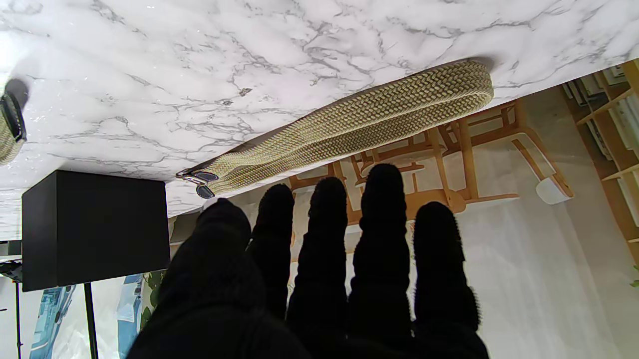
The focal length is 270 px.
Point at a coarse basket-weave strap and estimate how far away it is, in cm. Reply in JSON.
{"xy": [382, 115], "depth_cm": 28.1}
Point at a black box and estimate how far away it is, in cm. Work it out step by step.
Position in the image: (94, 215)
Endpoints: (91, 174), (96, 280)
Apparent span = √((96 - 91)² + (280 - 174)²) = 106 px
Physical span ≈ 14.3 cm
Depth = focal length × physical span / apparent span = 270 × 14.3 / 106 = 36.4 cm
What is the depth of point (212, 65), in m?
0.205
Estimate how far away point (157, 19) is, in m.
0.159
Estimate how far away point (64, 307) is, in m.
2.003
